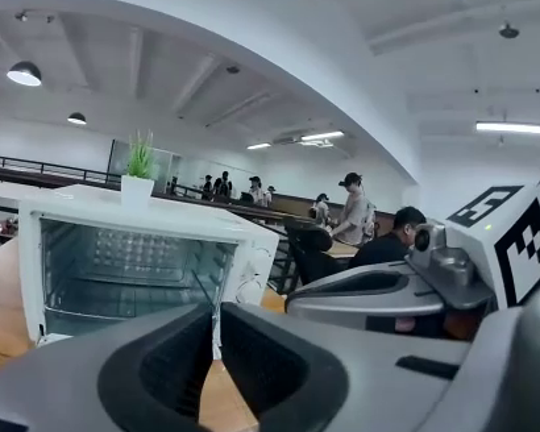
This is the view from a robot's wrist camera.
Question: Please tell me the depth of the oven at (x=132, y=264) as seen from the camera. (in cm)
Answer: Around 44.1 centimetres.

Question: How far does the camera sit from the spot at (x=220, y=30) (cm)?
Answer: Around 103.7 centimetres.

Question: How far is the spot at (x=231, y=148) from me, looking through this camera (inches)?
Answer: Around 238.9 inches.

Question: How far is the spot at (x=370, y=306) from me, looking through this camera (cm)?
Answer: Around 11.5 centimetres.

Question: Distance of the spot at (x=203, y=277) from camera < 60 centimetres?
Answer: Yep.

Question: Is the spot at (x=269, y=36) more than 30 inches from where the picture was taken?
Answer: Yep.

